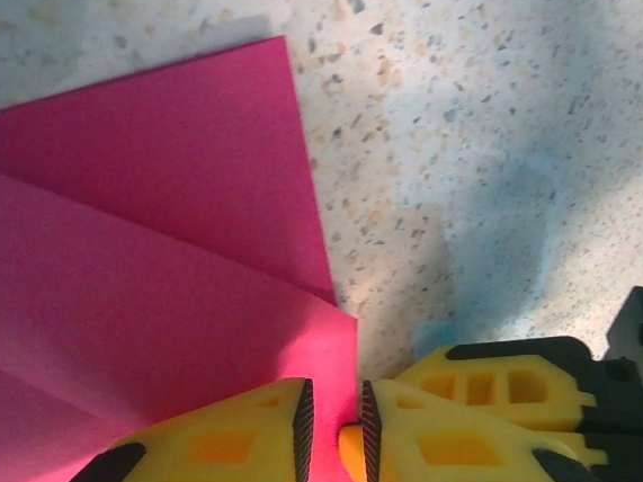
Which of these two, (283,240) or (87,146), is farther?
(283,240)

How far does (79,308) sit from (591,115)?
0.551ft

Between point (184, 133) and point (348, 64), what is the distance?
36mm

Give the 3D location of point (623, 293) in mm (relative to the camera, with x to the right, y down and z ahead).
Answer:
(179, 31, 253)

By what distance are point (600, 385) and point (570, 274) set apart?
3.89 inches

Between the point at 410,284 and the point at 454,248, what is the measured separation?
0.063ft

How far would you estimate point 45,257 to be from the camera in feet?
0.22

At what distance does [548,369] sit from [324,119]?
87 millimetres

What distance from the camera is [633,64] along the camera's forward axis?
0.518ft

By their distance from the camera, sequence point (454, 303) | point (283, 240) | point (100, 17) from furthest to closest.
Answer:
point (454, 303) > point (283, 240) > point (100, 17)

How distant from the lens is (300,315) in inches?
3.99

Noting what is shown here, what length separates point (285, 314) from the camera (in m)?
0.10

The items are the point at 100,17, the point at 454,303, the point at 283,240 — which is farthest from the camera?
the point at 454,303

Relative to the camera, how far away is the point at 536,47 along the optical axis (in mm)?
120

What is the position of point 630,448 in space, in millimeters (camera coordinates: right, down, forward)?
(67, 45, 93)

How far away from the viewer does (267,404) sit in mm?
77

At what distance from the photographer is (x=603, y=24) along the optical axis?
136mm

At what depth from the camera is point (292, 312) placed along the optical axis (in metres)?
0.10

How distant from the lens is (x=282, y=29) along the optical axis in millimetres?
77

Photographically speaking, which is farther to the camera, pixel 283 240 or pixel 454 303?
pixel 454 303

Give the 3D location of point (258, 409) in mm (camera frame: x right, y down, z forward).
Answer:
(-11, 28, 74)

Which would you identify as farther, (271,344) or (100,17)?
(271,344)

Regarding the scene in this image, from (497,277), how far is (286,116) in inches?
4.21
